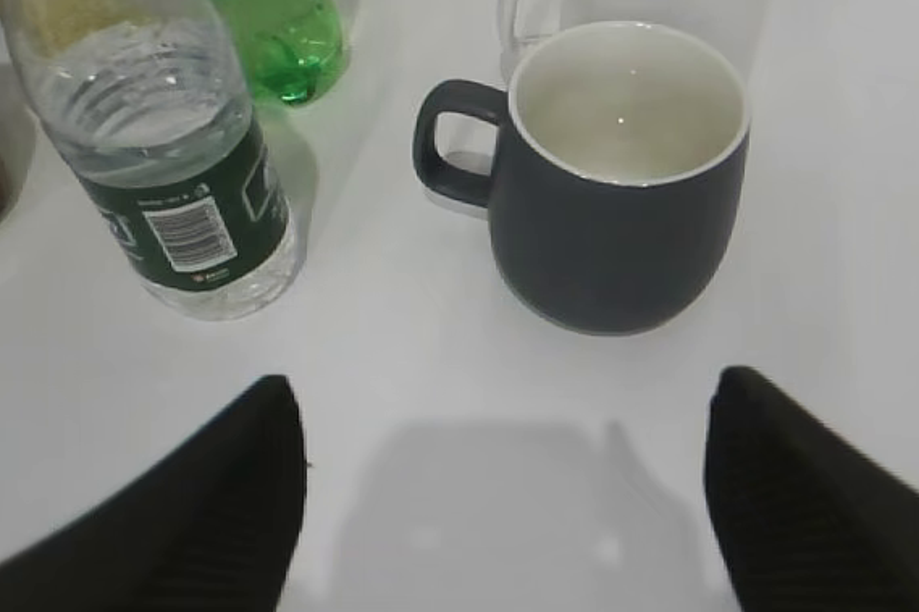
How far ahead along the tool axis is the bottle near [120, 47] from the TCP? 11.1 cm.
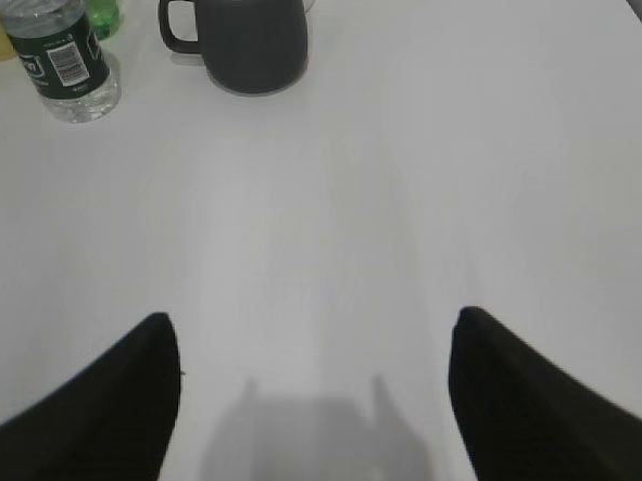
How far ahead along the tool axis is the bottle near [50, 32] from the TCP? 28.9 cm.
